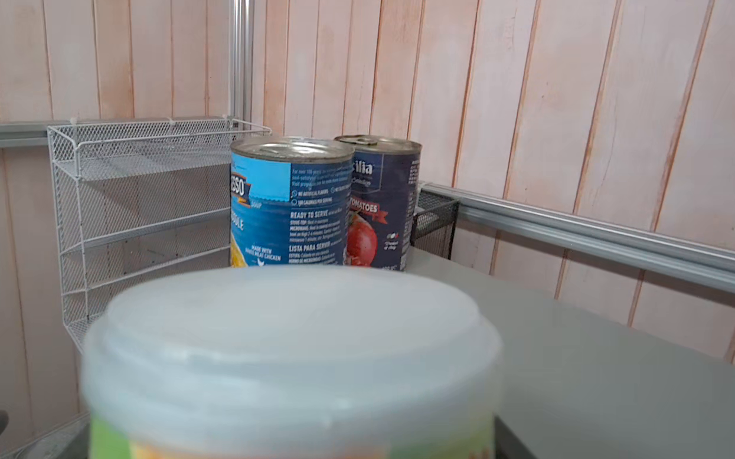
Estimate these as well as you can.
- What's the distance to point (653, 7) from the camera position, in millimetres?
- 431 mm.
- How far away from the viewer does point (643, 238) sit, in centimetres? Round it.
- 45 cm.
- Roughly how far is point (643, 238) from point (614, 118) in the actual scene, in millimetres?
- 119 mm.
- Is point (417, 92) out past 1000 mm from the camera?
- No.
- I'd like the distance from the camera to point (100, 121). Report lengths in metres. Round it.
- 0.53 m.
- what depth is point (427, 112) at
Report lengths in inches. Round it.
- 22 in.
